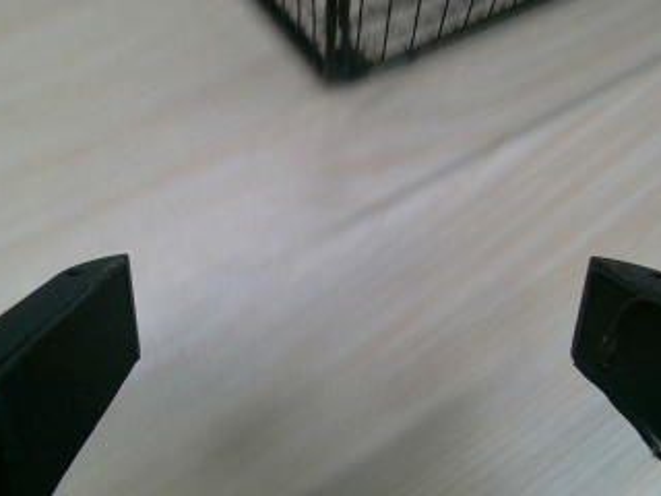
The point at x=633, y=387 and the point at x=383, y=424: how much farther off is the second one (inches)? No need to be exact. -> Along the optical axis, the point at x=383, y=424 is offset behind the point at x=633, y=387 by 2 inches.
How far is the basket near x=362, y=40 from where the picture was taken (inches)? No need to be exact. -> The camera is separated from the basket near x=362, y=40 by 8 inches.
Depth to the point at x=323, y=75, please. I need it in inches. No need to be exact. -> The point at x=323, y=75 sits 7 inches from the camera.
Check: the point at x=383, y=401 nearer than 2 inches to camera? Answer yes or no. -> No
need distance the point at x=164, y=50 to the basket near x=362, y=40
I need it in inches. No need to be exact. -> The actual distance between the point at x=164, y=50 and the basket near x=362, y=40 is close to 3 inches.
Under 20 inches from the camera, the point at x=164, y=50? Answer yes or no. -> Yes
